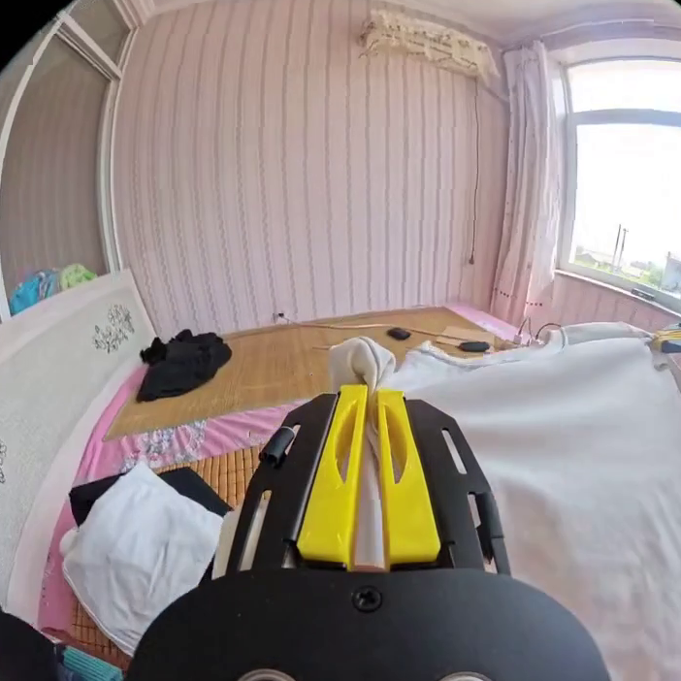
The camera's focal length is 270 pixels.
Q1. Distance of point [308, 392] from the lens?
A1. 1031 millimeters

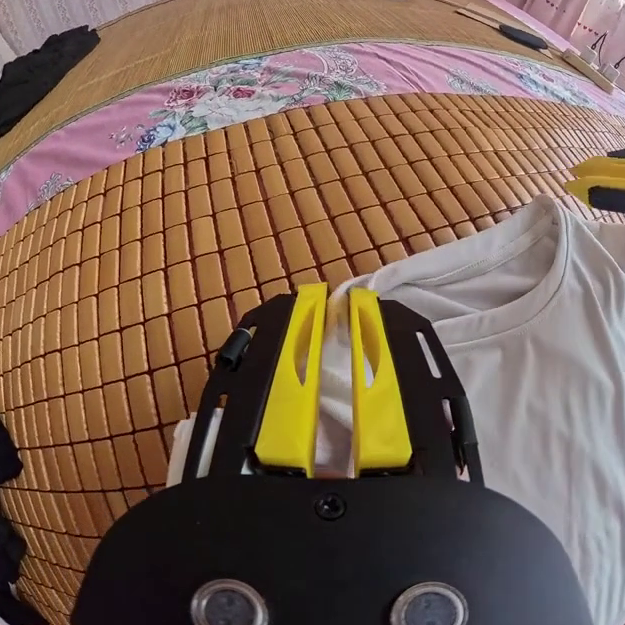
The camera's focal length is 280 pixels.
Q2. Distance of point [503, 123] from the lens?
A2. 261 millimeters

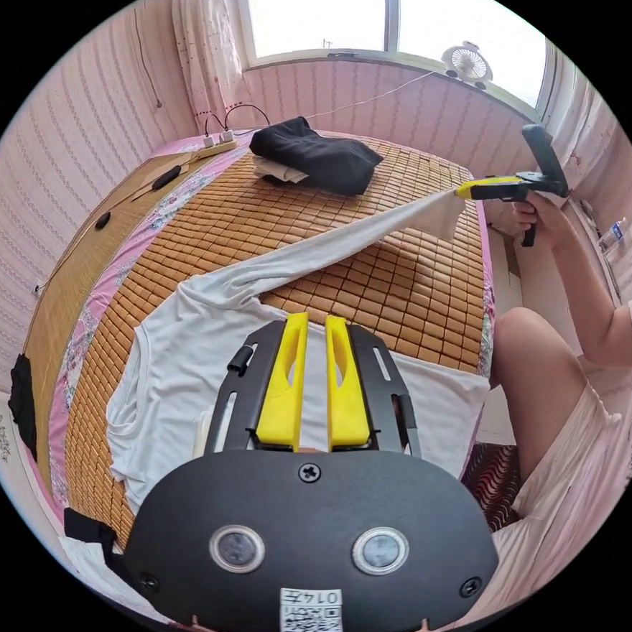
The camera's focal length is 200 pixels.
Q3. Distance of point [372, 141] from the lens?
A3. 590 millimeters

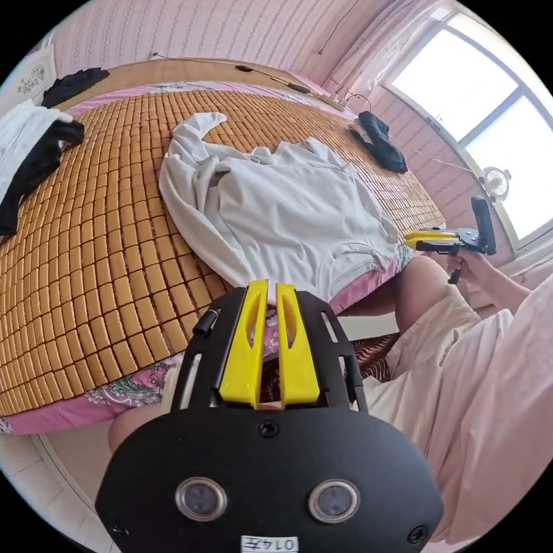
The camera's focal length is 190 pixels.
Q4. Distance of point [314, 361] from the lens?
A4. 71 millimeters

